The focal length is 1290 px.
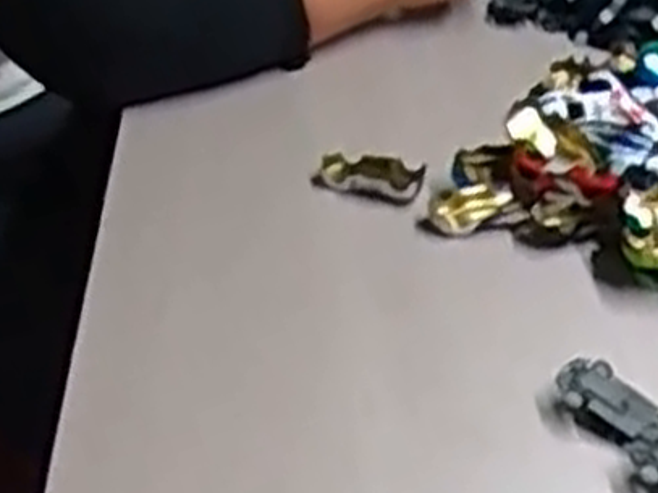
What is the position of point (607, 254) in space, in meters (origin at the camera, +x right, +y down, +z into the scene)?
(0.152, 0.005, 0.724)

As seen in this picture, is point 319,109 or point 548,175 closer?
point 548,175

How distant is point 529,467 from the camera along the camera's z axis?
57.4 centimetres

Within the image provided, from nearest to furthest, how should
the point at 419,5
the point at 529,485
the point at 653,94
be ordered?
the point at 529,485, the point at 653,94, the point at 419,5

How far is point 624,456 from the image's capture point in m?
0.584

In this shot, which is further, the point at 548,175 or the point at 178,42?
the point at 178,42

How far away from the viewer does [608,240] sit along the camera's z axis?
729 mm

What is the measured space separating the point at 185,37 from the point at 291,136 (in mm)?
122

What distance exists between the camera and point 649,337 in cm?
66.4

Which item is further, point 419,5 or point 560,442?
point 419,5

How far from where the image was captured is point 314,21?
933 mm

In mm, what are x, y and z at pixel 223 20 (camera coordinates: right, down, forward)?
(-73, -158, 899)

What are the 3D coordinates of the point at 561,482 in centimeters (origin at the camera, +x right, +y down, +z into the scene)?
(10.1, 10.3, 56.8)

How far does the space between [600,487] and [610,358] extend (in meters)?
0.083

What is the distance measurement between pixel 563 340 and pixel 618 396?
0.193 feet

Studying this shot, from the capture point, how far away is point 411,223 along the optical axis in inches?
29.69

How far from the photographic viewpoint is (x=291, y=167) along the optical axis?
2.638 feet

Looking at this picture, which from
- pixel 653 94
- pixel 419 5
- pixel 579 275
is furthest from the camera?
pixel 419 5

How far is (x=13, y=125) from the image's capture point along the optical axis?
102.1 cm

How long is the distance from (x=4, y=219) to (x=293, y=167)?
338 mm

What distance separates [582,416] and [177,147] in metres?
0.341

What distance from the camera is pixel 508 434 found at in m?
0.594

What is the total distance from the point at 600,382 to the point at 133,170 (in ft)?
1.112
